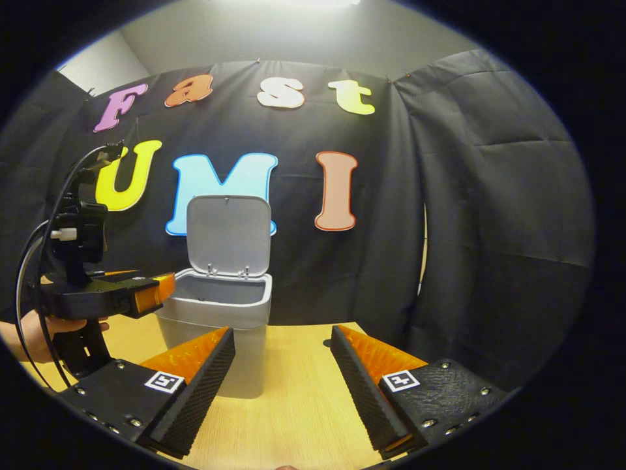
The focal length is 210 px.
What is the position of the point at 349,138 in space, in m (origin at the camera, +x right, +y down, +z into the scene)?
(0.147, -0.401, 0.684)

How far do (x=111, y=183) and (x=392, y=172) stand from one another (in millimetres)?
1058

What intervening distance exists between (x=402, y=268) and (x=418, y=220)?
0.20 m

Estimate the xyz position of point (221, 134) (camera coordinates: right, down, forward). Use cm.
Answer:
(-29.8, -39.7, 57.9)

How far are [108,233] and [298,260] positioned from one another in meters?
0.73

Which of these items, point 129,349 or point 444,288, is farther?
point 444,288

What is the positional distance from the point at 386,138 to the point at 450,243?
505mm

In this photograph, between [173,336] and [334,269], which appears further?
[334,269]

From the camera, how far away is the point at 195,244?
411 millimetres

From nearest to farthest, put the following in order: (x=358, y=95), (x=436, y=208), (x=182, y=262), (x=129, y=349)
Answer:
1. (x=129, y=349)
2. (x=182, y=262)
3. (x=436, y=208)
4. (x=358, y=95)

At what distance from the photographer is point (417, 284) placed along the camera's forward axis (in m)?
0.68

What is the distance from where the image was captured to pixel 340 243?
2.319ft

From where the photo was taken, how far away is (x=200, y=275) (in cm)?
41.0

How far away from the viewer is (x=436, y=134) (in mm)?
593

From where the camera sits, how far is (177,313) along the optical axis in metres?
0.24

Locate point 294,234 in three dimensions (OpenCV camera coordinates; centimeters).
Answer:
(-5.8, -0.4, 64.7)

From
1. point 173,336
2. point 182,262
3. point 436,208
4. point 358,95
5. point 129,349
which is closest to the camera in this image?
point 173,336

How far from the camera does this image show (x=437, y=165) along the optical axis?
612 mm

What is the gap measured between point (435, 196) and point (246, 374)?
77.7cm

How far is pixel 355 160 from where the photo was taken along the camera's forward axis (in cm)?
68.0

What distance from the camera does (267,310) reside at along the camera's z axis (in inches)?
11.43

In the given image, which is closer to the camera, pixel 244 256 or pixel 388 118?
pixel 244 256

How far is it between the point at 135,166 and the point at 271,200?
1.739ft
